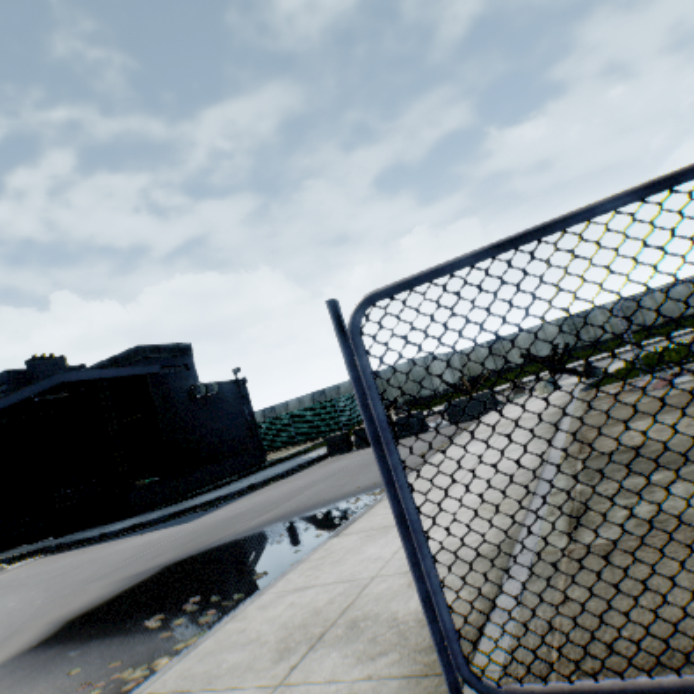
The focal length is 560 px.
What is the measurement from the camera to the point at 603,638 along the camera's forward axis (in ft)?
11.0

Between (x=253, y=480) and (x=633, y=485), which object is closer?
(x=633, y=485)

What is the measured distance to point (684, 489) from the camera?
5.57 metres

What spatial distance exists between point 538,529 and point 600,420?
20.2 ft

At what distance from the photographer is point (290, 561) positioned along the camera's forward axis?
805cm

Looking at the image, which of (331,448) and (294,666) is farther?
(331,448)

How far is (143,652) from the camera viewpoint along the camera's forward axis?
235 inches

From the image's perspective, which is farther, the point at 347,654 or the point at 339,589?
the point at 339,589

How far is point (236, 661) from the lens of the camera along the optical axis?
4486mm

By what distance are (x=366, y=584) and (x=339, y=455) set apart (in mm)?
17697

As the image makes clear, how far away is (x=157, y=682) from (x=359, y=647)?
5.70 ft

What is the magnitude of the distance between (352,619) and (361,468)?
1204 centimetres

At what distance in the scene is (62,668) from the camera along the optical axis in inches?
245

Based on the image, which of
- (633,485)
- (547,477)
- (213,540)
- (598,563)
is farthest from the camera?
(213,540)

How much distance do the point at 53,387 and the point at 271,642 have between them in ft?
66.7

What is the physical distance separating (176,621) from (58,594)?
5611 mm

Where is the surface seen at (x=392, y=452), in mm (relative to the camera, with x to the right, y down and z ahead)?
(220, 540, 2932)

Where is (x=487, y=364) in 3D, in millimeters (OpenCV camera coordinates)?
(12486, 1581, 52215)

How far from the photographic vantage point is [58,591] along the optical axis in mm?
11157

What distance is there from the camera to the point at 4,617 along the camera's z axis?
10.1 m

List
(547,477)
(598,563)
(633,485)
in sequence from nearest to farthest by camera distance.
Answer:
(598,563) → (633,485) → (547,477)

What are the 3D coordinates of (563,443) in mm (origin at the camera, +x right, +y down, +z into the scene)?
(3553, 1607, 9769)

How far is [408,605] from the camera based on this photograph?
15.2 ft
